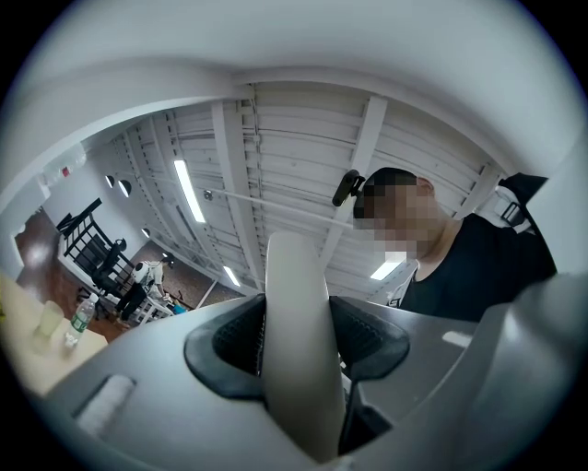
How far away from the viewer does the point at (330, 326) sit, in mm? Approx. 80 mm
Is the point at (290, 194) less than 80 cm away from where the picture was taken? No
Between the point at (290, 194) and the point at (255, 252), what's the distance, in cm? Approx. 170.4 cm
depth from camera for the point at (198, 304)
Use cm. Approx. 392.6 cm
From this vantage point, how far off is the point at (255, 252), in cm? Approx. 311.6 cm
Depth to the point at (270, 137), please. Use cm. Approx. 151.2 cm
